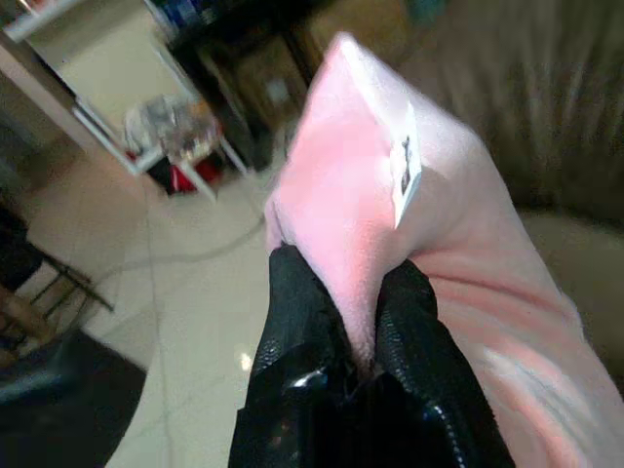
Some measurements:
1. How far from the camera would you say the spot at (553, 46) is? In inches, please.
approximately 19.8 in
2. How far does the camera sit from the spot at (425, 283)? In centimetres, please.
approximately 7.2 cm
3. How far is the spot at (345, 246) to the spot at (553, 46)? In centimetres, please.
approximately 57.5 cm
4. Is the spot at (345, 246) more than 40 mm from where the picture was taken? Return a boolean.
true
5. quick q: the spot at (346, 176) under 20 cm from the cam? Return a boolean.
true
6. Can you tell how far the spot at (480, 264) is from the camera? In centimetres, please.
approximately 11.6 cm
